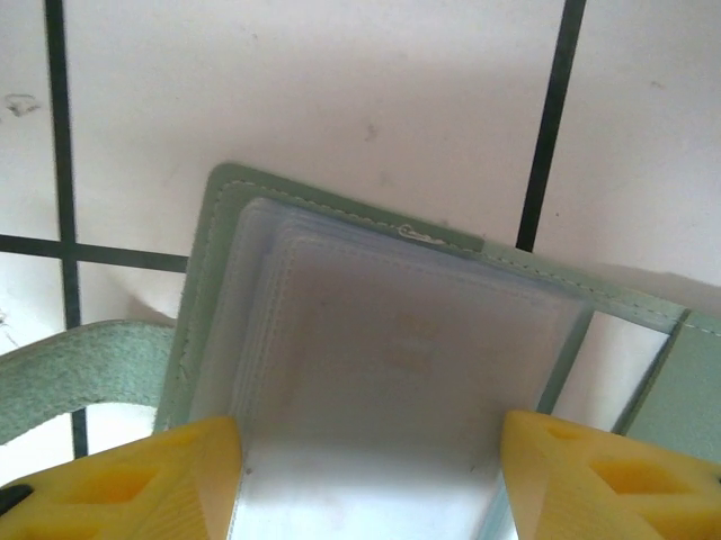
Operator: Camera distance of the point at (326, 114)? Reply in plain English.
Robot: 3.5 inches from the camera.
Operator: Measure the point at (660, 199) to the point at (392, 385), straight line. Reply in plain English.
Robot: It comes to 2.7 inches.
Operator: What's the straight distance from the point at (192, 370) over to the point at (326, 114)? Reply in plain English.
Robot: I'd say 2.5 inches.
Operator: How far does the point at (372, 142) sit from the point at (340, 372)? Reply in plain English.
Robot: Best guess: 1.9 inches.
